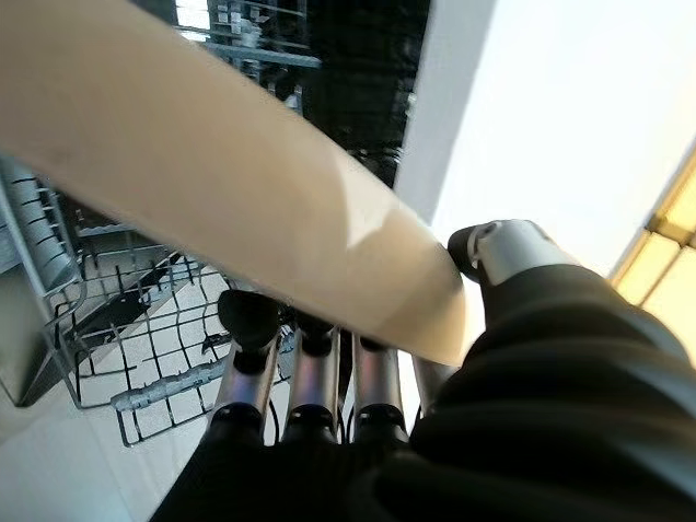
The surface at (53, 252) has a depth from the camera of 31.8 centimetres.
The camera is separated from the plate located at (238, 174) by 6.4 centimetres.
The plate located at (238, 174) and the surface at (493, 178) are 21.0 centimetres apart.
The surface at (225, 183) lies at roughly 6.3 centimetres from the camera.
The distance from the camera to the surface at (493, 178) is 23.2 centimetres.
